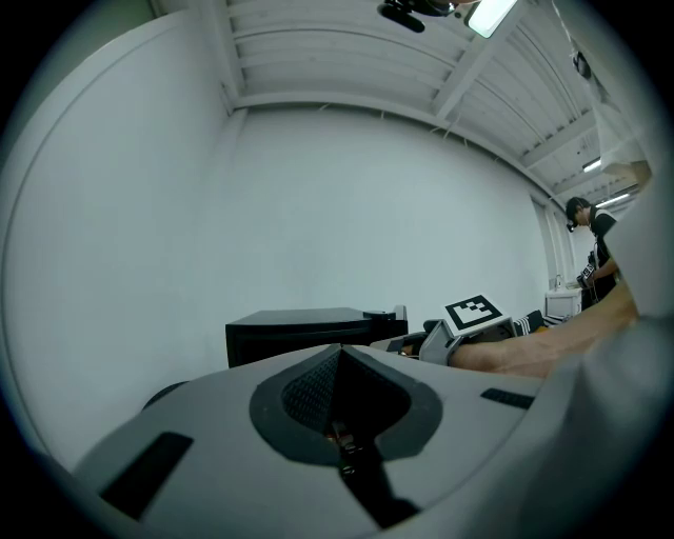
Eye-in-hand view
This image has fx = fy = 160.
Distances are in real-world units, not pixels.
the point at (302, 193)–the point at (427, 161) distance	117.0 centimetres
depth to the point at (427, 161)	118.3 centimetres
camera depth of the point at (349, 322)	36.6 centimetres
